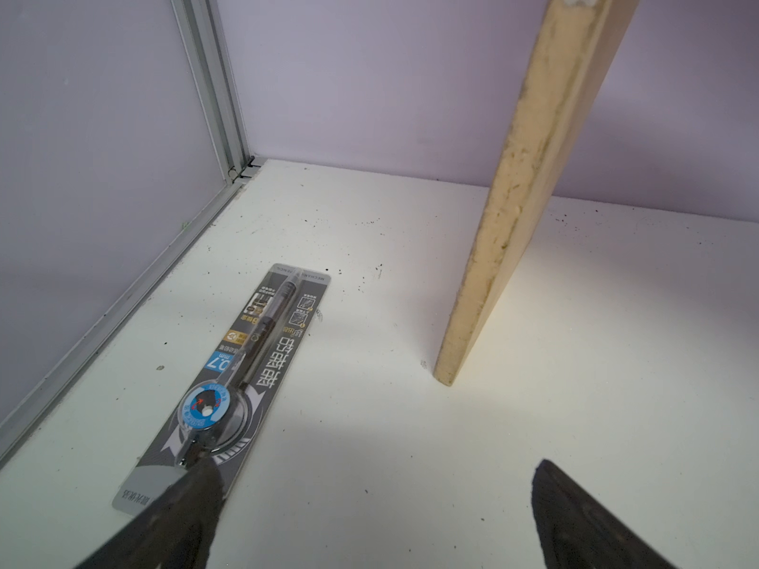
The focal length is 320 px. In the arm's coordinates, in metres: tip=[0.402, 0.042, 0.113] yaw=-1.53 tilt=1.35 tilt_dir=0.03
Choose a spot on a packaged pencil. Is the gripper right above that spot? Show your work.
Packaged pencil: at (242, 364)
Going straight down, the gripper lands at: (370, 560)
Gap right in the picture ~ -0.091 m
Gap up in the picture ~ 0.101 m
Picture right, in the arm's axes = (cos(yaw), sin(yaw)) = (cos(-1.53), sin(-1.53)) = (0.041, -0.999)
Picture up, in the arm's axes = (-sin(yaw), cos(yaw)) = (0.999, 0.041)
Move = gap right * picture right + gap up * picture up = -0.091 * (0.041, -0.999) + 0.101 * (0.999, 0.041) = (0.097, 0.095) m
New position = tip + move = (0.402, 0.042) + (0.097, 0.095) = (0.499, 0.137) m
Length of the move = sqrt(0.097**2 + 0.095**2) = 0.136 m
Lined up (within 0.02 m)? 0.136 >= 0.02, so no
